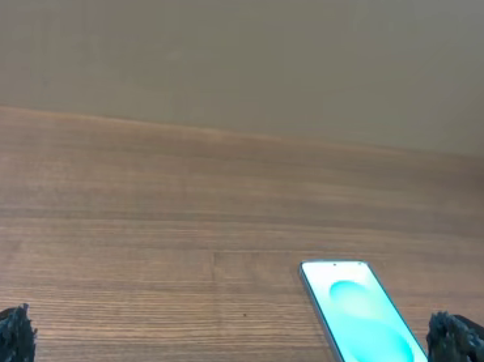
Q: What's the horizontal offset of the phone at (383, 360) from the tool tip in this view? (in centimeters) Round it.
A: 10 cm right
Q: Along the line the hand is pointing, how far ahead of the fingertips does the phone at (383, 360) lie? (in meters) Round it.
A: 0.15 m
